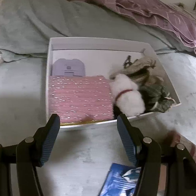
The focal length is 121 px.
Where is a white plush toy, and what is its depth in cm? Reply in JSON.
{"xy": [127, 95], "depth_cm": 18.2}
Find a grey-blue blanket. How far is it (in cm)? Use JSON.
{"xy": [37, 17], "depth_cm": 23.1}
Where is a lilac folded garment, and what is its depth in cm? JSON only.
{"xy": [68, 69], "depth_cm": 22.7}
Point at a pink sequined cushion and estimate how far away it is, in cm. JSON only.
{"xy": [80, 99], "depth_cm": 18.2}
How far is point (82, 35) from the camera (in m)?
0.272
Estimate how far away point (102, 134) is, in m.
0.190
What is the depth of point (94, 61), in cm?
27.6
